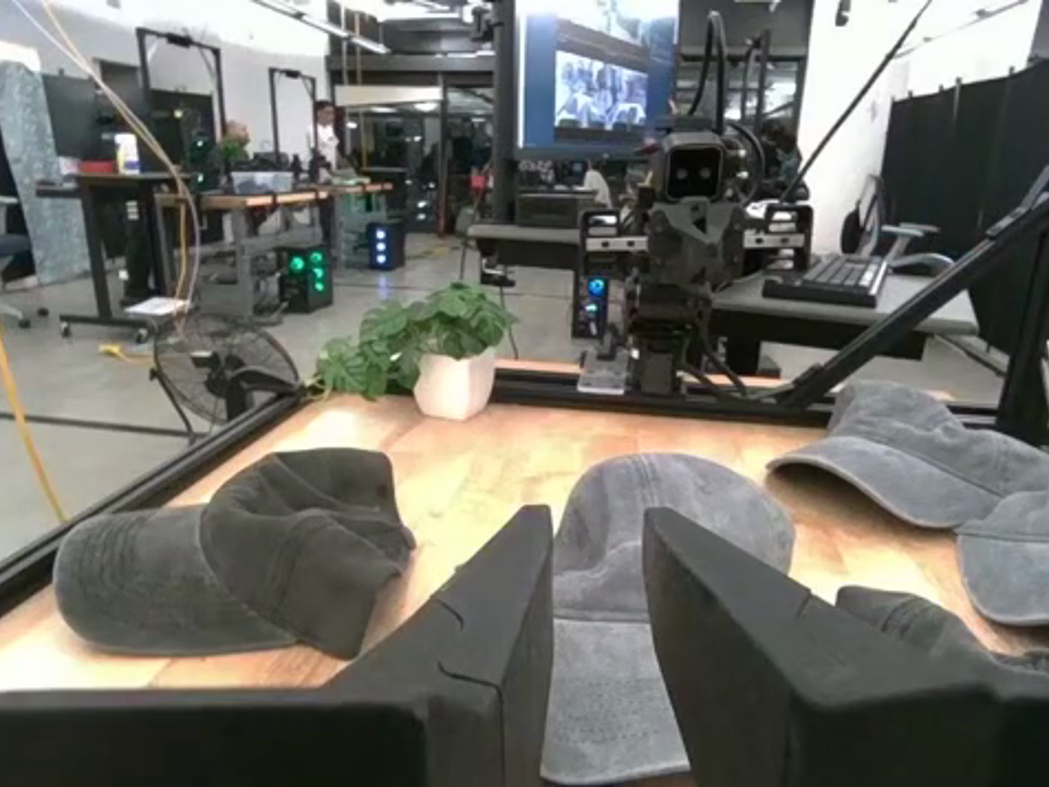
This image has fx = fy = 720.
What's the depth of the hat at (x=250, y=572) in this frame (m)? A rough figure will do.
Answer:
0.38 metres
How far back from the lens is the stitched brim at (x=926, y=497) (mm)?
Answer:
521 millimetres
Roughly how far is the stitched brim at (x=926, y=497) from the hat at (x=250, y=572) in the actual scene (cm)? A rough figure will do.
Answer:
46 centimetres
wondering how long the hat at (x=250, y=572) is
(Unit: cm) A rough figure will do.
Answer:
20 centimetres
